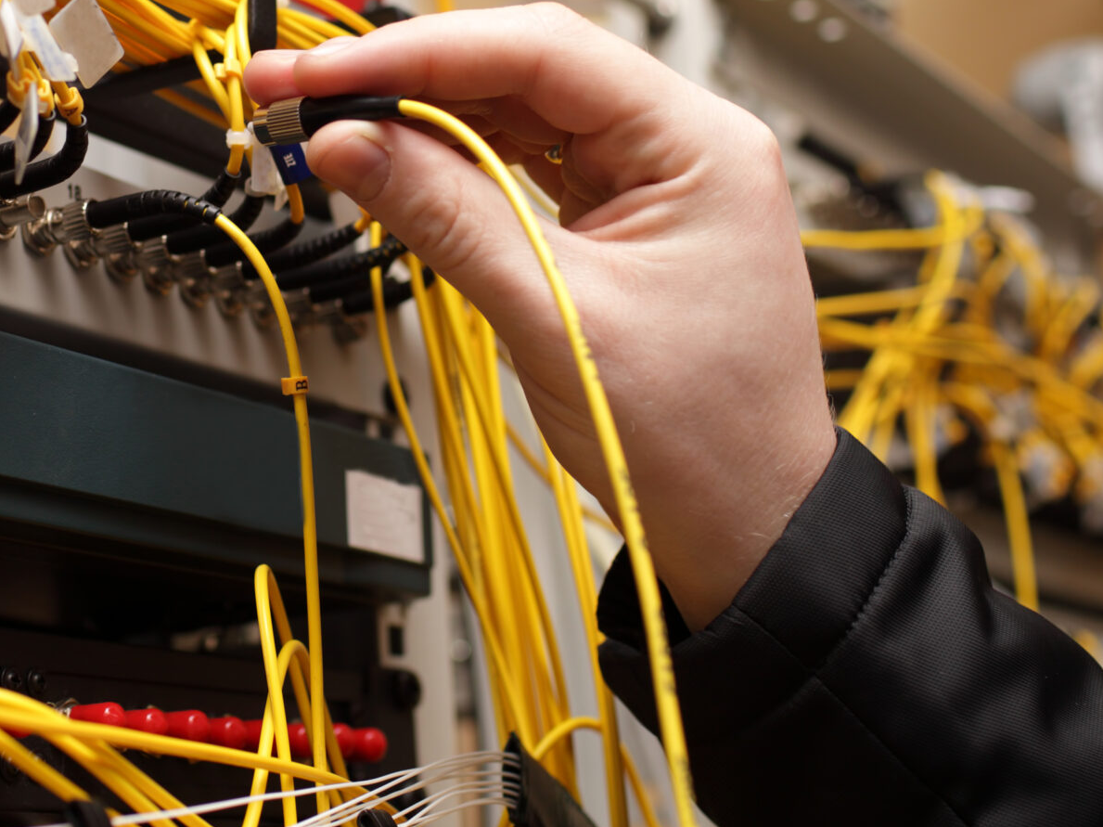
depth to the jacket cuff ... 52.4 cm
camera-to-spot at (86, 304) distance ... 58.6 cm
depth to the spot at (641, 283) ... 52.1 cm
